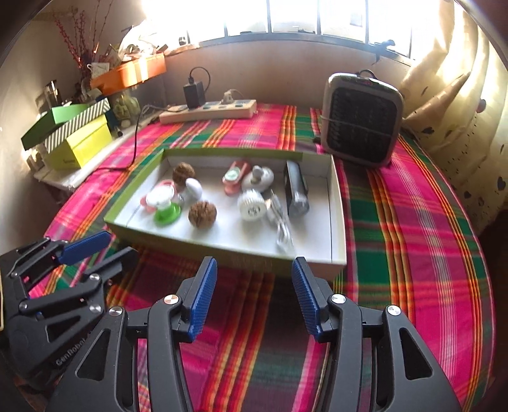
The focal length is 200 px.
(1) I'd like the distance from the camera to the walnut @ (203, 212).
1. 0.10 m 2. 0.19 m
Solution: 2
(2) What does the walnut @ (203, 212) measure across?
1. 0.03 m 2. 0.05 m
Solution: 1
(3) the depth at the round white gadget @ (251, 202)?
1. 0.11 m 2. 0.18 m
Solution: 2
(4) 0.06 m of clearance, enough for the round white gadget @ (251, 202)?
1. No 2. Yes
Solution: 2
